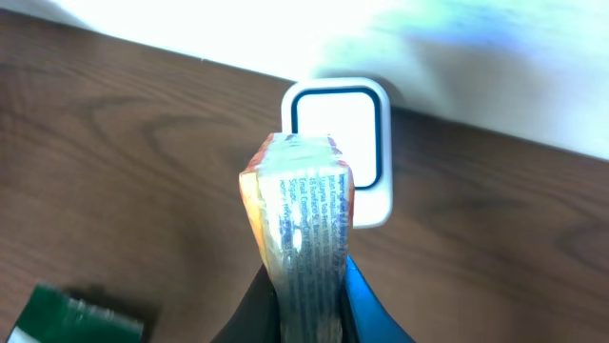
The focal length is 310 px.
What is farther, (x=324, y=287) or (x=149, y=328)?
(x=149, y=328)

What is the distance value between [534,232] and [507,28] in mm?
201

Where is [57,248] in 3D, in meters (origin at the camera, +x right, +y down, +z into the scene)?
(-0.255, 0.082, 0.320)

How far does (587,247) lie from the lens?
0.292m

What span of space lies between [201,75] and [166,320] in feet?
0.879

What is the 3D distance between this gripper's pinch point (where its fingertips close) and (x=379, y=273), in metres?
0.223

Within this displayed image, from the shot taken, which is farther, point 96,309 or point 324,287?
point 96,309

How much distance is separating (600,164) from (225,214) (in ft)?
1.274

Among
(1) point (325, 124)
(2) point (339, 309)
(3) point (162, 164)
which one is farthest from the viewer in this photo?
(3) point (162, 164)

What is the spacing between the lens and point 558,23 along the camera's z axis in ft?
0.636

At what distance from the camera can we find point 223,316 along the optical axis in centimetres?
29.2

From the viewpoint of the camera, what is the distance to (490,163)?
0.320 metres

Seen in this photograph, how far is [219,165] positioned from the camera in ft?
1.100

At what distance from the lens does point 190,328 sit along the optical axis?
291mm

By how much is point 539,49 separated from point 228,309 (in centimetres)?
33.1

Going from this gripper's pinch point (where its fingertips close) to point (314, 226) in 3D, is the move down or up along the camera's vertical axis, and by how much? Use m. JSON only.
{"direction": "up", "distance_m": 0.022}

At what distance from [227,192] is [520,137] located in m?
0.315

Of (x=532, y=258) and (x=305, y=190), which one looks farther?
(x=532, y=258)

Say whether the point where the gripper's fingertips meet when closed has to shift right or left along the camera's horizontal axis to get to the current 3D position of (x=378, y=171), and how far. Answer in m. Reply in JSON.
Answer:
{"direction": "right", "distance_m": 0.063}

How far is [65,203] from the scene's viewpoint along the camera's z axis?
1.093 ft

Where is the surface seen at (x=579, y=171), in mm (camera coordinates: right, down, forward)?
(283, 1, 312)

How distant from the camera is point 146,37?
14.68 inches

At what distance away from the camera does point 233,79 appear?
0.365 m

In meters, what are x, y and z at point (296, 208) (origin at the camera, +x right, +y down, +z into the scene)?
(-0.001, 0.008, 0.067)

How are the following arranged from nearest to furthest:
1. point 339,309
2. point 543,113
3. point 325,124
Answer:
point 339,309 → point 325,124 → point 543,113

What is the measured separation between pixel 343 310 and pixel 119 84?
0.407 metres

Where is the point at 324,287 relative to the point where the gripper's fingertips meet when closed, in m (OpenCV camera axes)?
(0.005, -0.008, -0.024)
